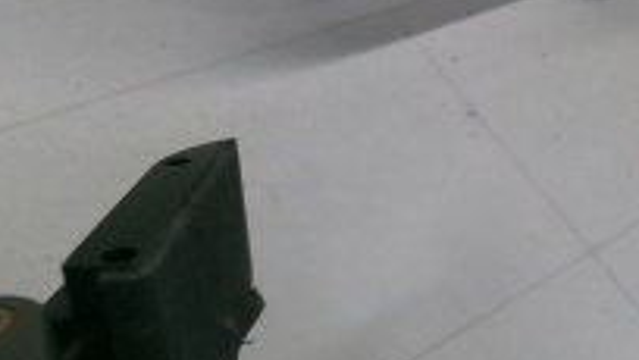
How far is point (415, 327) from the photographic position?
14.7cm

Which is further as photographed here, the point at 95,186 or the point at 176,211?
the point at 95,186

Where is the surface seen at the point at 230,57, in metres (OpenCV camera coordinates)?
(-0.022, -0.032, 0.190)

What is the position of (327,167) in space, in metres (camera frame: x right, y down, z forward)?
(0.003, -0.003, 0.172)

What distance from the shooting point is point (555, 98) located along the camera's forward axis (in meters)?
0.194

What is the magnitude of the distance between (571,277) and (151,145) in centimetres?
10.6

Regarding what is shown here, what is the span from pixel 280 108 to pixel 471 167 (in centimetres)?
5.2

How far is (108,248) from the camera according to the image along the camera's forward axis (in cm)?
8.0

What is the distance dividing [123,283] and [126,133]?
0.338 feet

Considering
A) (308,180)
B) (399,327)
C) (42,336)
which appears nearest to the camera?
(42,336)

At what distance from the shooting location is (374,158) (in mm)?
175

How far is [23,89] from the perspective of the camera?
17.7cm

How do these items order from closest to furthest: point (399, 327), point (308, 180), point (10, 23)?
point (399, 327)
point (308, 180)
point (10, 23)

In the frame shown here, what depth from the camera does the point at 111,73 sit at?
183mm

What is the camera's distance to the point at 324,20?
7.97 inches

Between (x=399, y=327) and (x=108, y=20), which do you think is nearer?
(x=399, y=327)

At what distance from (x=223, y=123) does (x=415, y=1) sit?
0.075m

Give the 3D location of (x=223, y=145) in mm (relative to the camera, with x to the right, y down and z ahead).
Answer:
(-14, -5, 106)

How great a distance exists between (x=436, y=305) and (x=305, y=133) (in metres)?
0.056

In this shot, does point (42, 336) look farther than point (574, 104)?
No

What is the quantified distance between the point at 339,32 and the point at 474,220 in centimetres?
7.0

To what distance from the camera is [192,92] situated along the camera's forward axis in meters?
0.182

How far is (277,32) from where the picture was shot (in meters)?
0.198
